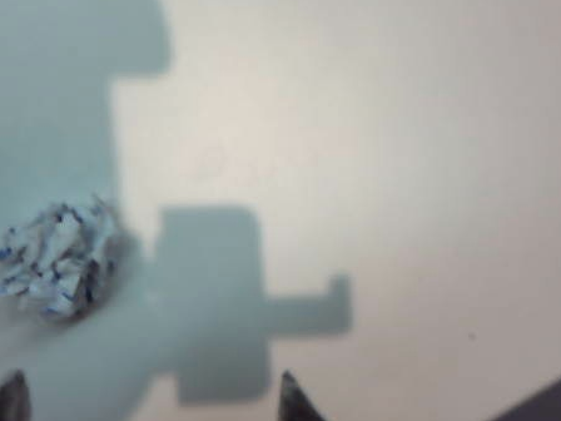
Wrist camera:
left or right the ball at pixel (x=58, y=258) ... left
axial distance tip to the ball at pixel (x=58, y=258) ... 0.059 meters
